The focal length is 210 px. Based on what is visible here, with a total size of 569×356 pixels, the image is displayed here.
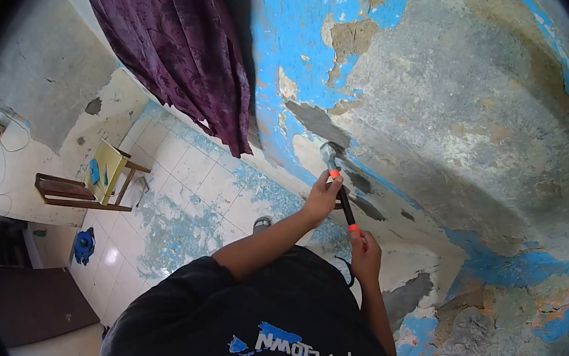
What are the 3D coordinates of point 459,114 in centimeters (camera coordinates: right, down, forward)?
(22.2, -8.6, 19.5)

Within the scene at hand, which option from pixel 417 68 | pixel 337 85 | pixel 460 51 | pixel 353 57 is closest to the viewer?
pixel 460 51

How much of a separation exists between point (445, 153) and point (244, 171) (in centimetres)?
142.8

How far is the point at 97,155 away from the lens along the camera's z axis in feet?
4.05

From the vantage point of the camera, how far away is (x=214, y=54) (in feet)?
1.23

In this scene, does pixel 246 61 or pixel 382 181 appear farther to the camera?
pixel 382 181

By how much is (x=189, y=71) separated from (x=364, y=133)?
1.372ft

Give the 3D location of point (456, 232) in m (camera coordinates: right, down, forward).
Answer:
(0.485, 0.146, 0.441)

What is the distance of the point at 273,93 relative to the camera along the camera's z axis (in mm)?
450

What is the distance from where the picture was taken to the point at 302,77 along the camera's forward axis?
0.35 meters

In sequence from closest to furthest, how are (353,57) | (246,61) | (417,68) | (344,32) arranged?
(417,68) → (344,32) → (353,57) → (246,61)

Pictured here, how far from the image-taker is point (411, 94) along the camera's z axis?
0.23 meters

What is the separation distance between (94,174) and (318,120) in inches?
67.69

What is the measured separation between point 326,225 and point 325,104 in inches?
47.98

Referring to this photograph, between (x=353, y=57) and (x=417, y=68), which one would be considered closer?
(x=417, y=68)

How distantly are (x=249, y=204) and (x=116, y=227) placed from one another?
1380 millimetres

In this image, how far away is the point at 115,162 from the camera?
1.18m

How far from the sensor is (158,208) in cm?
155.7

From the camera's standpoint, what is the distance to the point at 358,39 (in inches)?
8.24

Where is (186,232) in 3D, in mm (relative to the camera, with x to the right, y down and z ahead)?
(-756, 407, 1480)

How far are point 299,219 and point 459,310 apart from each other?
0.59 meters

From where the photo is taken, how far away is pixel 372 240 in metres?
0.45
